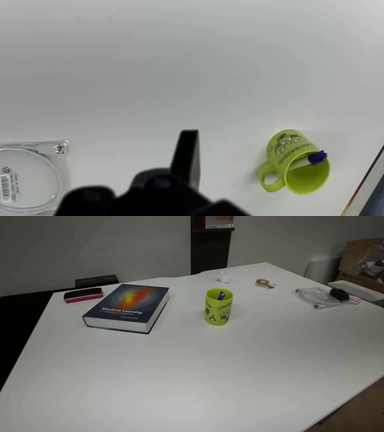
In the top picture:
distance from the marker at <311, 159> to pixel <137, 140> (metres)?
0.300 m

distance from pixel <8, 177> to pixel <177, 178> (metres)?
0.634 m

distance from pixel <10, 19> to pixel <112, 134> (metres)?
0.231 m

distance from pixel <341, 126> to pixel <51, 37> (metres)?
0.545 m

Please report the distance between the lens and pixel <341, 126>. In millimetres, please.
757 mm

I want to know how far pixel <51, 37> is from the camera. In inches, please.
24.0 in

